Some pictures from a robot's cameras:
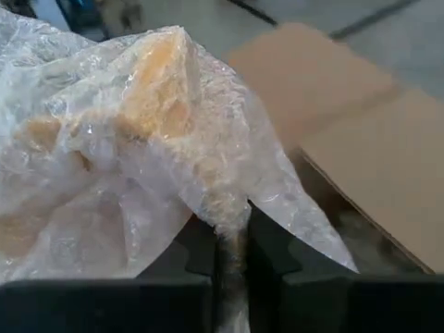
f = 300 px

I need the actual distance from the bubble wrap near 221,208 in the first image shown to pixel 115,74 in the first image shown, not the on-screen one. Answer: Looks like 6.1 cm.
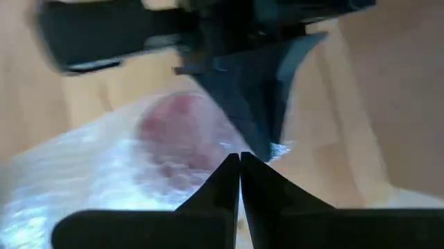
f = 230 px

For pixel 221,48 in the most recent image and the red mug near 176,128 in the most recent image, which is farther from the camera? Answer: The red mug near 176,128 in the most recent image, I'd say.
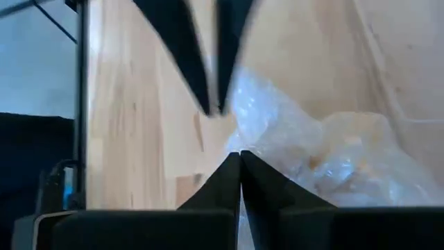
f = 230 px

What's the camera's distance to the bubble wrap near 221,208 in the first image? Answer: The bubble wrap near 221,208 in the first image sits about 8.3 cm away.
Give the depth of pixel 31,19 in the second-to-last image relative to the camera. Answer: Depth: 25.9 cm.
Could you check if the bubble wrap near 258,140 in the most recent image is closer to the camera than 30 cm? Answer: yes
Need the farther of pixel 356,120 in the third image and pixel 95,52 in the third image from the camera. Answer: That would be pixel 95,52 in the third image.
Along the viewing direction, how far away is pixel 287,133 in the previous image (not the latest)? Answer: It's about 28.4 cm away.
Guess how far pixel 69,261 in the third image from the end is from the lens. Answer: It's roughly 10.8 cm from the lens.
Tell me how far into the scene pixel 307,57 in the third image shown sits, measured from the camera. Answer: It's 21.9 cm away.
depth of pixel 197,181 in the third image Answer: 21.8 cm.
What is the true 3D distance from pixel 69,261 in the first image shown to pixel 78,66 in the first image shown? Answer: It's about 7.5 cm.
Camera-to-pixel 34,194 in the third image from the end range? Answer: 10.6 cm, roughly.
